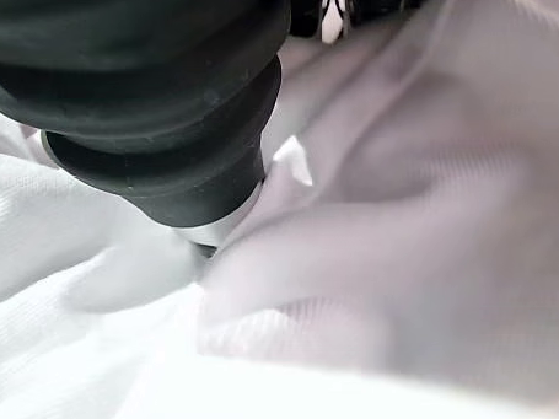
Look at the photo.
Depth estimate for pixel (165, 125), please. ~2.4 in
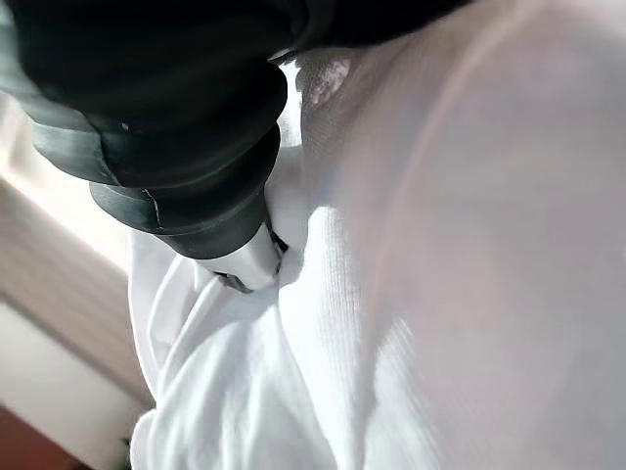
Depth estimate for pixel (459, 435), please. ~2.8 in
